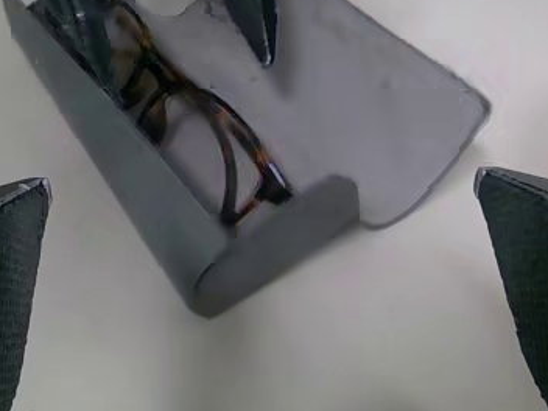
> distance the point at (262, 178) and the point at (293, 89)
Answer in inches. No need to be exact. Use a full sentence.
The point at (262, 178) and the point at (293, 89) are 2 in apart.
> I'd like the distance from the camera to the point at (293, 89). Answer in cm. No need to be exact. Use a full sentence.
The point at (293, 89) sits 24 cm from the camera.
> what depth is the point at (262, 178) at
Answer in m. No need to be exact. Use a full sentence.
The point at (262, 178) lies at roughly 0.22 m from the camera.
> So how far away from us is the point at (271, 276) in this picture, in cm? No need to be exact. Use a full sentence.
The point at (271, 276) is at a depth of 20 cm.
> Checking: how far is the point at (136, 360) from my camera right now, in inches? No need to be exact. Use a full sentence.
The point at (136, 360) is at a depth of 7 in.
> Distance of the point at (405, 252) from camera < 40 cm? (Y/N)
Y
